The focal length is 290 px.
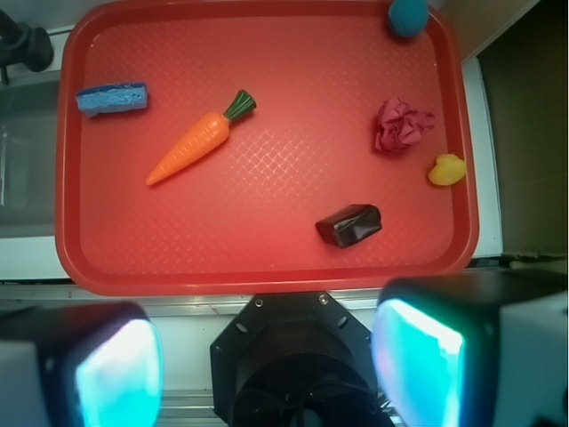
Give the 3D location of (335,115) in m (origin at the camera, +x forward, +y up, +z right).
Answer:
(0.302, 0.106, 0.068)

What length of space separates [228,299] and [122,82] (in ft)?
0.83

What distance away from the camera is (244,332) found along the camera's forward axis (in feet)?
0.87

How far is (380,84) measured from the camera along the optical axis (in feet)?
1.00

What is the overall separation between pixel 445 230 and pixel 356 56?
0.680 feet

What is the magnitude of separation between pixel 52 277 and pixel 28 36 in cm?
26.0

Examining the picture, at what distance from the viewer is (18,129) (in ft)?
1.01

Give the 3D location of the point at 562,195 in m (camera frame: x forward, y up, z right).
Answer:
(0.236, 0.020, 0.262)

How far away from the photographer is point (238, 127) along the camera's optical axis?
0.30 meters

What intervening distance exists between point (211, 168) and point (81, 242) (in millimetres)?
156

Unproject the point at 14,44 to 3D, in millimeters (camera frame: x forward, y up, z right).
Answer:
(273, 183, -271)

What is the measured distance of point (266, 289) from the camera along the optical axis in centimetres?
27.9

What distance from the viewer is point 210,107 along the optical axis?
30.0 centimetres

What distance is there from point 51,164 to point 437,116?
16.61 inches

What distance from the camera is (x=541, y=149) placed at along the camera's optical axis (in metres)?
0.25

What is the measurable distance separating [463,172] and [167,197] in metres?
0.29

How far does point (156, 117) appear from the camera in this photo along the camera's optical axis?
0.30 metres

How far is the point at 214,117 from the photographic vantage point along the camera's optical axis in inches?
10.91
